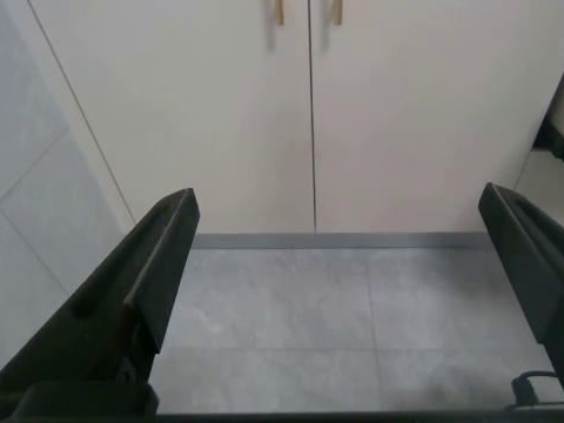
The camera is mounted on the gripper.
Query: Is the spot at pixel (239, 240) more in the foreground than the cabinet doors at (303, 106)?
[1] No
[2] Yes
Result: [1] No
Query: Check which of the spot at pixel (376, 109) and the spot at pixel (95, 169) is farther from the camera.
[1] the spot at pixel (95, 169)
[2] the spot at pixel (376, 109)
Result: [1] the spot at pixel (95, 169)
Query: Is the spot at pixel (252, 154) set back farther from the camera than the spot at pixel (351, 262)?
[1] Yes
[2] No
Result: [2] No
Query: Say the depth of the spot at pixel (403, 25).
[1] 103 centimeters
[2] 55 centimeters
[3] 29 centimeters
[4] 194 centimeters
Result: [2] 55 centimeters
